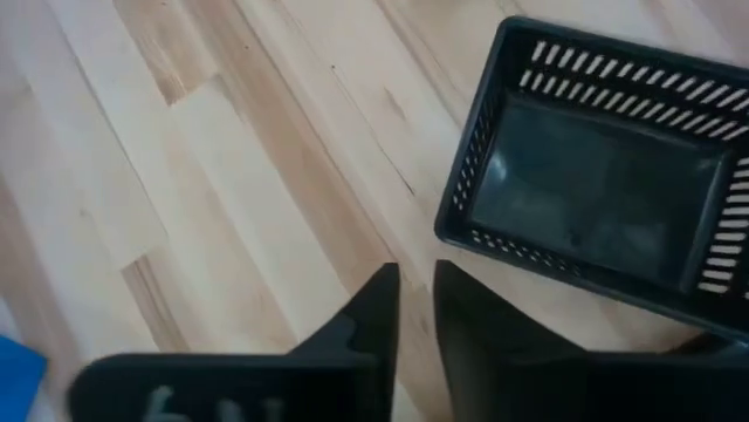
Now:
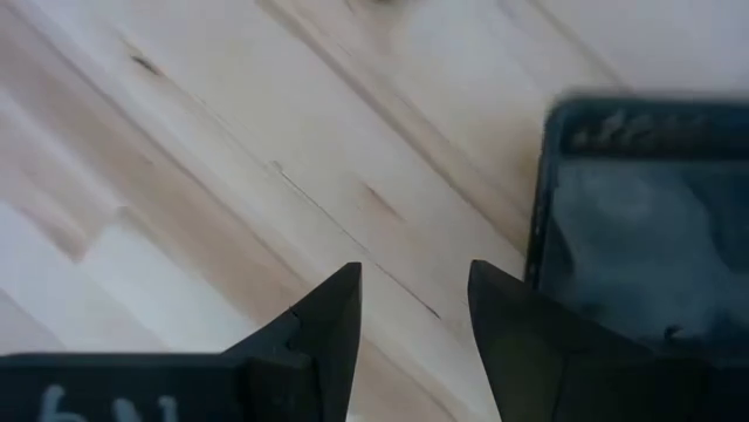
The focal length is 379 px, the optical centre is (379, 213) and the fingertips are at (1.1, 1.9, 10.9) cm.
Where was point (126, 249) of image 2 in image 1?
[209, 103]
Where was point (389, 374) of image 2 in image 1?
[371, 239]
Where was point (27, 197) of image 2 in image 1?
[153, 53]
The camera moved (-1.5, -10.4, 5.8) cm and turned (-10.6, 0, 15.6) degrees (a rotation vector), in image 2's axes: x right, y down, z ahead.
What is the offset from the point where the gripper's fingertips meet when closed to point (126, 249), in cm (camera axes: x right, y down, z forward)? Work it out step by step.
Match in image 1: (209, 103)
Lens distortion: small
Corrected for the turn = (209, 103) rotated by (10.6, 0, -15.6) degrees = (164, 78)
Disparity in y = 78 - 249 = -171 px
Pixels from centre = 78 - 213 = -135 px
Depth = (focal length * move down - pixels from centre * move ahead) / disparity = (379 * (-10.4) - (-135) * 5.8) / (-171) = (-3941.6 - (-783)) / (-171) = -3158.6 / (-171) = 18.5 cm
Right of the camera: about -12.5 cm
Down from the camera: about 1.8 cm
From the fingertips = (right, down, depth) - fingertips = (-12.5, 1.8, 18.5) - (1.1, 1.9, 10.9) = (-13.6, -0.1, 7.6) cm
Is that point where the fingertips would close? no
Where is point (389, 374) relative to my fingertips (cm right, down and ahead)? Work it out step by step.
Match in image 1: (371, 239)
Lens distortion: small
Corrected for the turn = (371, 239) rotated by (10.6, 0, -15.6) degrees = (369, 171)
Disparity in y = 171 - 374 = -203 px
Pixels from centre = 171 - 213 = -42 px
Depth = (focal length * move down - pixels from centre * move ahead) / disparity = (379 * (-10.4) - (-42) * 5.8) / (-203) = (-3941.6 - (-243.6)) / (-203) = -3698 / (-203) = 18.2 cm
Right of the camera = (x - centre x) * depth / focal length = (389 - 379) * 18.2 / 379 = 0.5 cm
Down from the camera = (y - centre y) * depth / focal length = (374 - 213) * 18.2 / 379 = 7.7 cm
From the fingertips = (right, down, depth) - fingertips = (0.5, 7.7, 18.2) - (1.1, 1.9, 10.9) = (-0.6, 5.8, 7.3) cm
Is that point where the fingertips would close? no
